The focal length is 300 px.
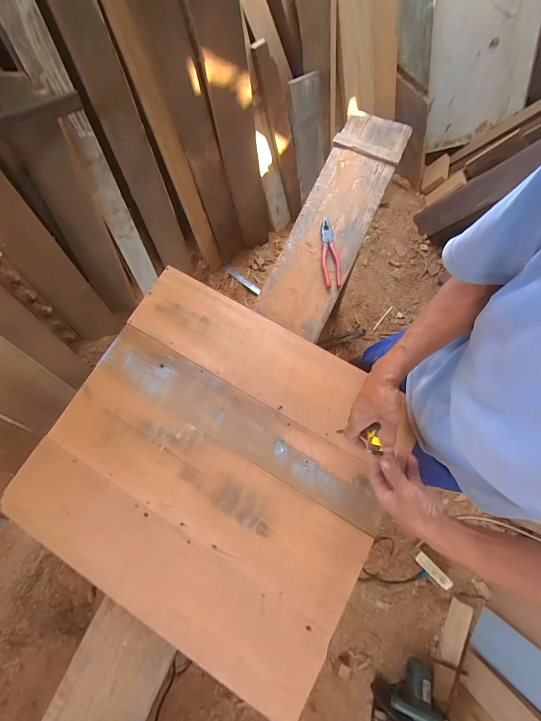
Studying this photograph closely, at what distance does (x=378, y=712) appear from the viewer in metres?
1.010

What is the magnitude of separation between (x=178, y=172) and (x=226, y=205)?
0.661 ft

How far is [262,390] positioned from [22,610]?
0.965m

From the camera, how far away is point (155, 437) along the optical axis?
647 mm

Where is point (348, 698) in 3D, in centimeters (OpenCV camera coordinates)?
(27.1, 116.9, 102.3)

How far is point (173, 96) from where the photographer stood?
2.456 ft

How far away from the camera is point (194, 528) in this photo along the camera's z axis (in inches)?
23.45

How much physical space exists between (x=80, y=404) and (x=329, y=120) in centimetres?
125.9

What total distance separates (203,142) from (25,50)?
41.2cm

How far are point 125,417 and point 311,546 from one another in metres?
0.472

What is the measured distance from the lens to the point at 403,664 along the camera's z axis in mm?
1060

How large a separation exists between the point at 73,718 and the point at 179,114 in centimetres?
134.3

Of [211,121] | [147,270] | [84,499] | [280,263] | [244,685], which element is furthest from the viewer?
[147,270]

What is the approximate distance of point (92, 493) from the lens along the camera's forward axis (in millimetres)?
620

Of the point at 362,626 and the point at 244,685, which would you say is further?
the point at 362,626

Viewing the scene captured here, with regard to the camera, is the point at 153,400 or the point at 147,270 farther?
the point at 147,270

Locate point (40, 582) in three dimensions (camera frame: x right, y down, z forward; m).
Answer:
(-0.673, 0.650, 0.866)

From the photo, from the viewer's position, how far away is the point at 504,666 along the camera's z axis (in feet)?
3.196

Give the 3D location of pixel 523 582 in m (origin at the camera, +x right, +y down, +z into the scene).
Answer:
(0.310, 0.272, 0.362)

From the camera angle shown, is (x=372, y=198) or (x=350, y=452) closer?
(x=350, y=452)

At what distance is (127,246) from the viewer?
92.6 cm

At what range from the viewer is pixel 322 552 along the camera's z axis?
0.578 m

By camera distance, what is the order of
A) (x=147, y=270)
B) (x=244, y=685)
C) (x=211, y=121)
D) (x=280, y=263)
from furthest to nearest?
(x=147, y=270) > (x=211, y=121) > (x=280, y=263) > (x=244, y=685)
